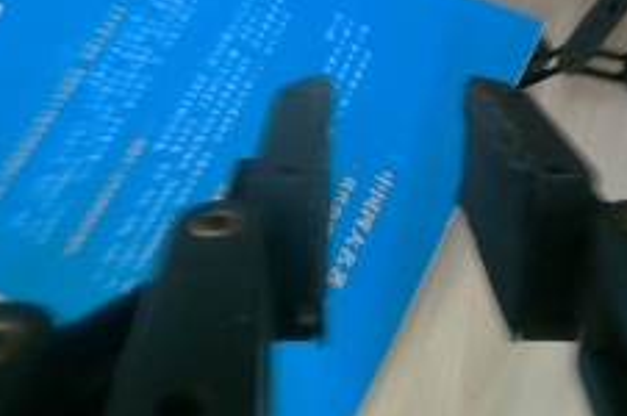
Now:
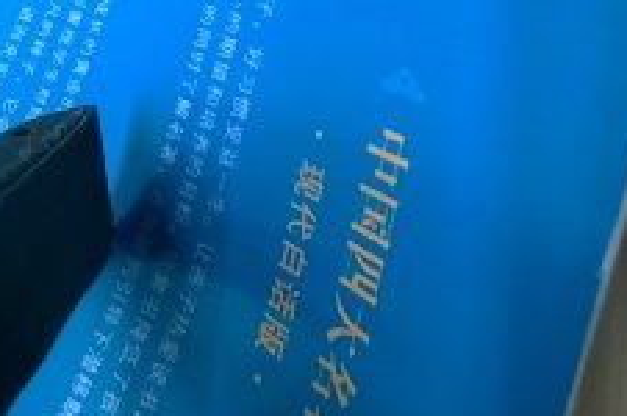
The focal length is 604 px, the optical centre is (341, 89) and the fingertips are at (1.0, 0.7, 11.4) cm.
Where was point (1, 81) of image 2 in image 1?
[188, 110]
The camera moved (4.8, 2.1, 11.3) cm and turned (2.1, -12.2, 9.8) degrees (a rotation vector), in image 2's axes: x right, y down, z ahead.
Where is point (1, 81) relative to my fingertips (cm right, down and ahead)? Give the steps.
In image 1: (188, 110)
Lens distortion: small
Without the rotation = (188, 110) rotated by (-2.1, 12.2, -9.8) degrees = (326, 145)
Disparity in x = 326 - 1 = 325 px
Pixels from centre = 326 - 341 = -15 px
Depth = (focal length · move right - pixels from centre · move ahead) / disparity = (604 · 4.8 - (-15) · 11.3) / 325 = (2899.2 - (-169.5)) / 325 = 3068.7 / 325 = 9.4 cm
Right of the camera = (x - centre x) · depth / focal length = (1 - 341) · 9.4 / 604 = -5.3 cm
Down from the camera = (y - centre y) · depth / focal length = (81 - 89) · 9.4 / 604 = -0.1 cm
From the fingertips = (right, down, depth) - fingertips = (-5.3, -0.1, 9.4) - (1.0, 0.7, 11.4) = (-6.3, -0.8, -2.0) cm
Would closing now pinch that exact spot? no
